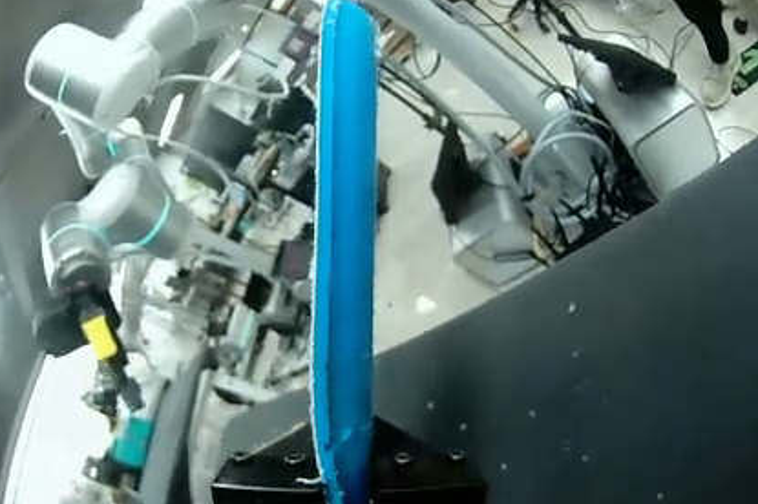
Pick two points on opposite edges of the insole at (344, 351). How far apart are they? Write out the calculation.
Physical span ~ 1.3 cm
Endpoints: (311, 351), (373, 352)
Span in the image = sqrt((373 - 311)**2 + (352 - 351)**2) = 62 px
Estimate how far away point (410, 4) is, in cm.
63.4
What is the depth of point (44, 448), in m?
3.15
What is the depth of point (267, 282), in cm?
251.4
